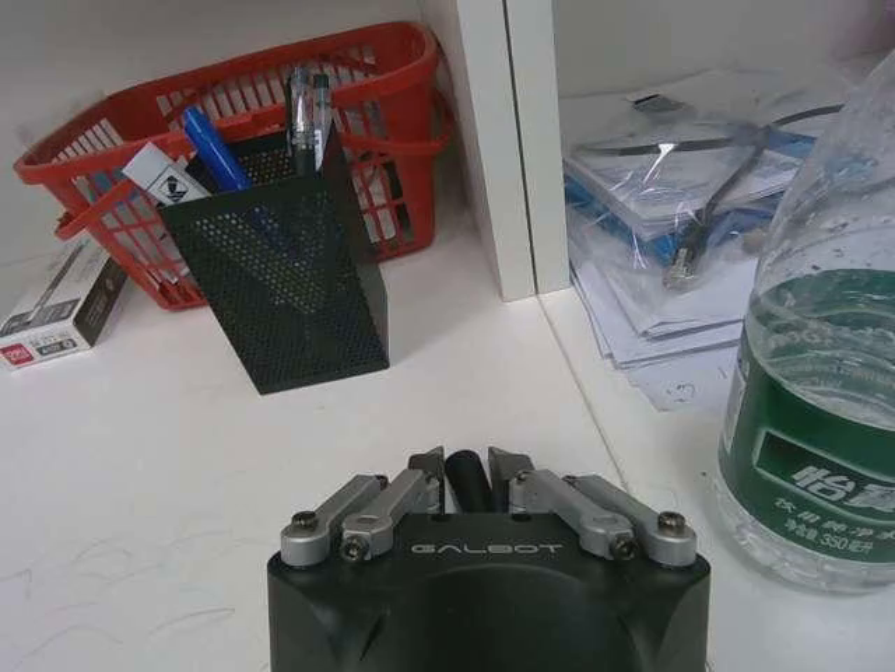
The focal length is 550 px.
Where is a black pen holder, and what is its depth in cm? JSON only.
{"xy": [277, 252], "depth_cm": 23.8}
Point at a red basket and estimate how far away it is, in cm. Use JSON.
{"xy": [116, 209], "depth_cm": 30.7}
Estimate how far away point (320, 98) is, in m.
0.26
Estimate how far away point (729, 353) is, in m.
0.24
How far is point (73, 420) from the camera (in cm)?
30.6
